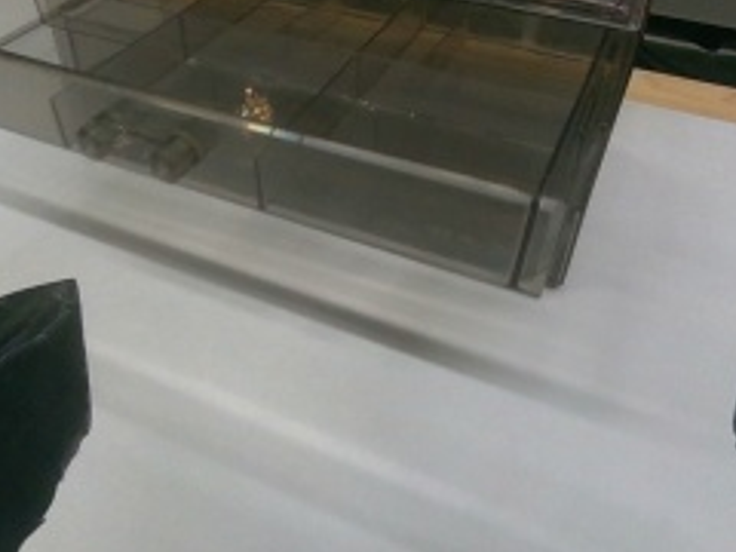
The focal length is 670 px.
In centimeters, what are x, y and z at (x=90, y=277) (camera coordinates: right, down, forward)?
(-11.1, 0.1, 26.2)

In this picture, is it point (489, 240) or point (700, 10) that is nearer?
point (489, 240)

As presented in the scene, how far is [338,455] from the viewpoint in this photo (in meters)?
0.21

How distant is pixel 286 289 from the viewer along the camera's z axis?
263 millimetres

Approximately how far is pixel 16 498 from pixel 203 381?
6.30 inches

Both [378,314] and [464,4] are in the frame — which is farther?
[378,314]

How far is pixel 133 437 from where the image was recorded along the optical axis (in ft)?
0.68

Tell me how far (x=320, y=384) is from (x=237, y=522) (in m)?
0.06

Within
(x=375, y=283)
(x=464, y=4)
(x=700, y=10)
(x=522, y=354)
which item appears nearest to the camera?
(x=464, y=4)

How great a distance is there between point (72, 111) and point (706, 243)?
26.0 centimetres

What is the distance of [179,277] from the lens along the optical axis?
10.41 inches

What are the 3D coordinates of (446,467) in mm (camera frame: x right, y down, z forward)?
(24, 59, 207)

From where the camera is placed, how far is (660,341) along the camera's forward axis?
252 mm

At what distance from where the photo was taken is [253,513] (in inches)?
7.59

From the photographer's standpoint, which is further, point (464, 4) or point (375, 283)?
point (375, 283)

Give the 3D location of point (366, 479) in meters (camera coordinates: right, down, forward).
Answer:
(-0.001, 0.062, 0.203)

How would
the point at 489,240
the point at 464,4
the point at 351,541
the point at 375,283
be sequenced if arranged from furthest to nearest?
1. the point at 375,283
2. the point at 464,4
3. the point at 351,541
4. the point at 489,240

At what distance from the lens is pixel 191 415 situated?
0.709 feet

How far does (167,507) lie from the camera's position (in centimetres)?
19.2

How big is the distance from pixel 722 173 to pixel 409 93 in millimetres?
198

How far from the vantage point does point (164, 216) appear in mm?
293

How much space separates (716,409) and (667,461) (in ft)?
0.10

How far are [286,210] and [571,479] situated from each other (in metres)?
0.12
